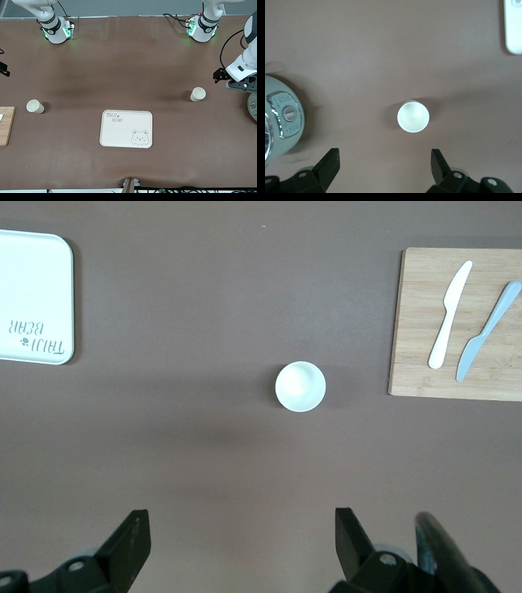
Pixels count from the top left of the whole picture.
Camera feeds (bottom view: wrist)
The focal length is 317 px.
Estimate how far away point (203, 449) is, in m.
0.588
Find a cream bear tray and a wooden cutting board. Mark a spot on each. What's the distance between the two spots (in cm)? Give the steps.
Cream bear tray: pixel (33, 296), depth ~ 55.4 cm
Wooden cutting board: pixel (457, 322), depth ~ 51.0 cm
Gap across the image ~ 72.8 cm
Depth gap = 55.4 - 51.0 = 4.4 cm
Total distance = sqrt(gap across the image**2 + depth gap**2) = sqrt(72.8**2 + 4.4**2) = 72.9 cm
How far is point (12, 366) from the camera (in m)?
0.581
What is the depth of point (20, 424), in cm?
60.1
